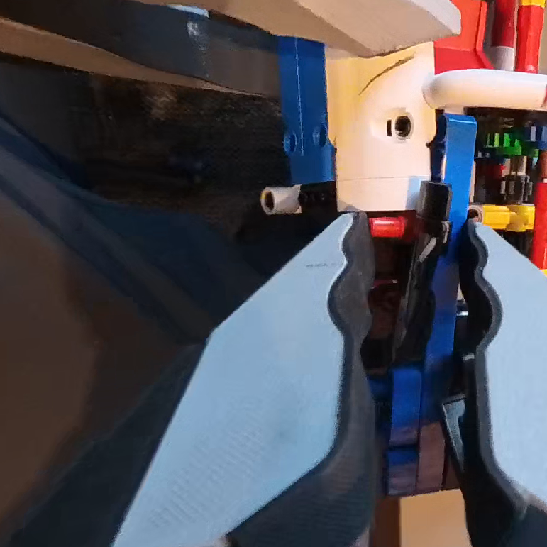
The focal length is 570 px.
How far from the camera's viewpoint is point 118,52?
0.148 meters

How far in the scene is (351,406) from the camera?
3.19 inches

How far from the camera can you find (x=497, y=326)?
92 mm

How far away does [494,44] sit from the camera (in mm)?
146

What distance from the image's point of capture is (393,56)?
131 mm

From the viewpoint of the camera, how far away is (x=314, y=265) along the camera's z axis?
0.114 m

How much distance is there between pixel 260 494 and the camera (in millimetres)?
72

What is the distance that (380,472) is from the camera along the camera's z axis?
0.505ft
